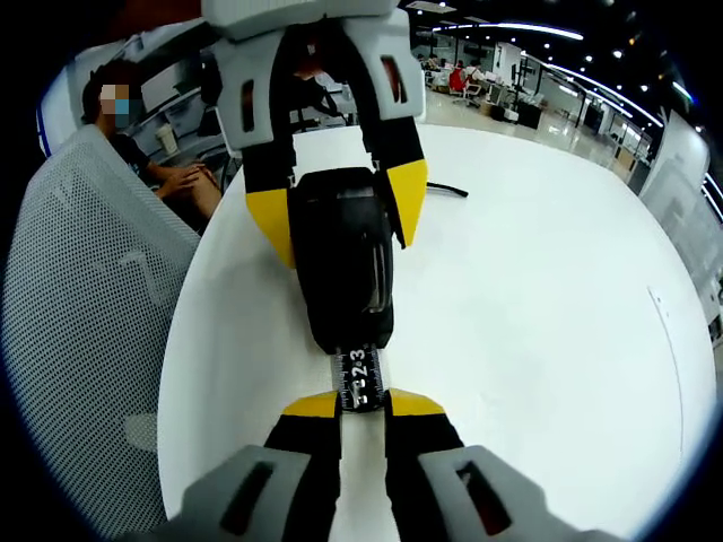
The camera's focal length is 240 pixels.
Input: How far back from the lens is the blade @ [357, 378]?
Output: 117 mm
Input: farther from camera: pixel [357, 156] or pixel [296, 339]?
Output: pixel [357, 156]
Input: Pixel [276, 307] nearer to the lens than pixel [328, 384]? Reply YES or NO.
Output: NO
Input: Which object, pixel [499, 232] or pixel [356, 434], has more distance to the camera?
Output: pixel [499, 232]
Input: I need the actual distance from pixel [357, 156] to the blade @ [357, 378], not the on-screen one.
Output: 294 mm
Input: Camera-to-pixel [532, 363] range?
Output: 130 mm
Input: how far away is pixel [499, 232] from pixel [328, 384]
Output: 206 mm
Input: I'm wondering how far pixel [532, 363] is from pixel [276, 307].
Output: 188 mm
